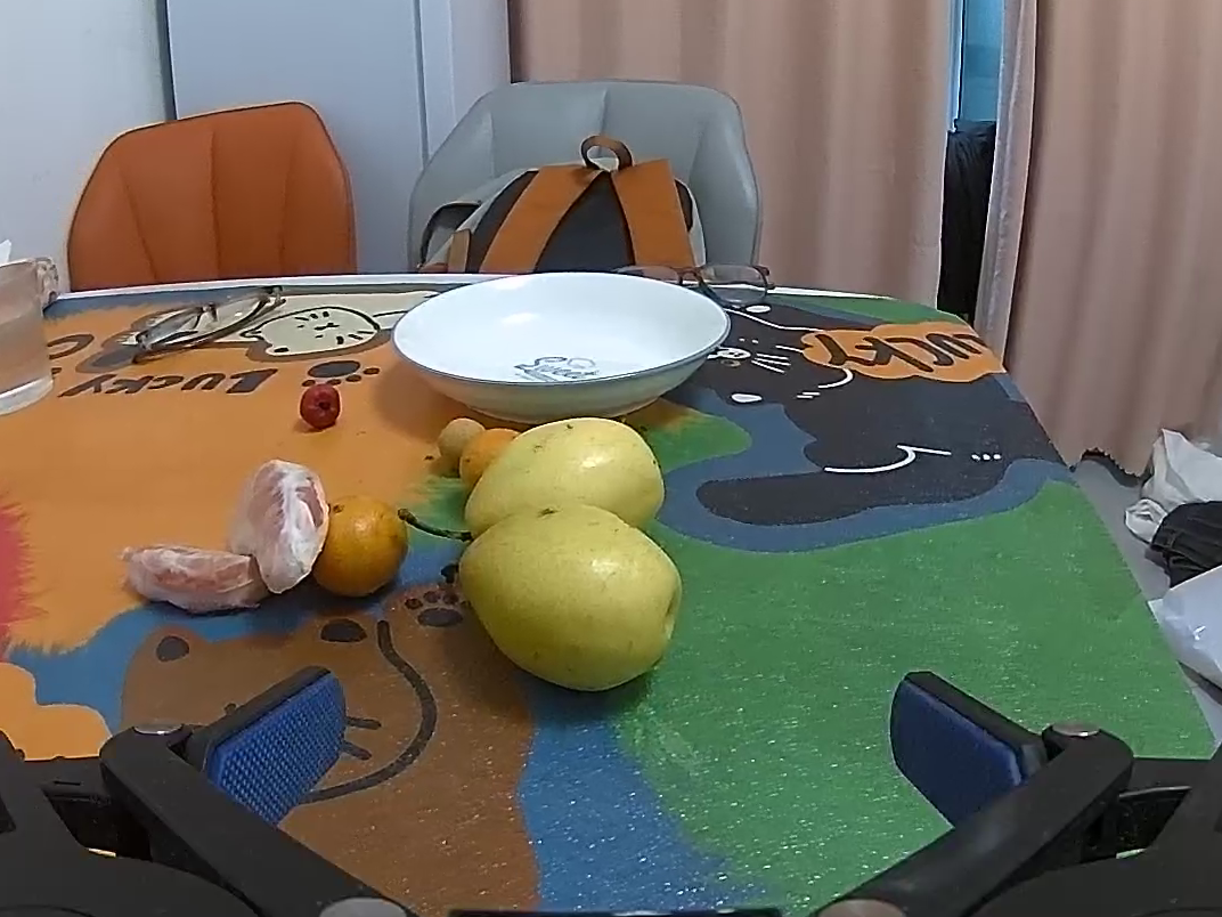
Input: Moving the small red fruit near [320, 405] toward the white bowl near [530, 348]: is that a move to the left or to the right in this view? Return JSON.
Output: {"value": "right"}
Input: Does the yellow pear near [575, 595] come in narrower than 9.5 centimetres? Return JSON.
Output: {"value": true}
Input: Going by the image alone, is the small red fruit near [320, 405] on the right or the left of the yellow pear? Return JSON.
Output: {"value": "left"}
